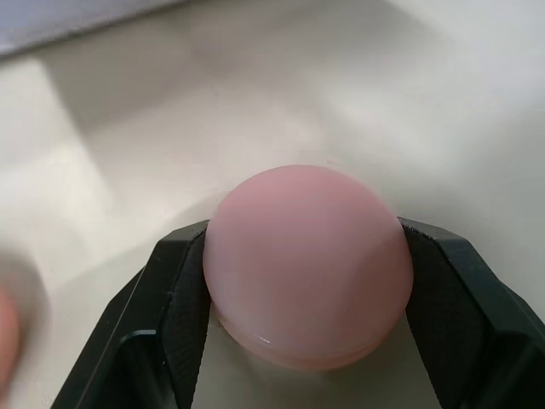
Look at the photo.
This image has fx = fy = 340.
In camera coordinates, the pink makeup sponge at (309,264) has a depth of 8.0 centimetres.
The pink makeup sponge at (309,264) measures 5.1 centimetres across.
